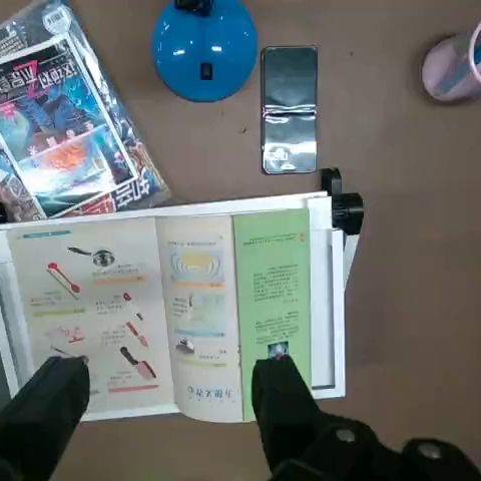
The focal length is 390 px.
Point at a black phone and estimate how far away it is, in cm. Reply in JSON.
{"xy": [289, 105], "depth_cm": 52.8}
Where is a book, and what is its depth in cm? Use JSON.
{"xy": [173, 301], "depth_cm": 44.0}
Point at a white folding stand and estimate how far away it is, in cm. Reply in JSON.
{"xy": [329, 301], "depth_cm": 46.6}
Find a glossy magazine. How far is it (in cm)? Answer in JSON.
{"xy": [43, 105], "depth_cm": 50.4}
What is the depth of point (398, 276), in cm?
58.6
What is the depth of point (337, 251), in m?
0.446
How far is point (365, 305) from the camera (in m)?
0.595
